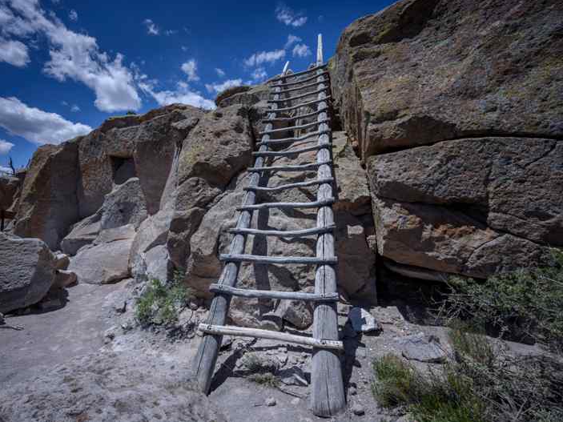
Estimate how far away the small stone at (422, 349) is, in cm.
215.0
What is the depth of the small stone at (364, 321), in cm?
254.5
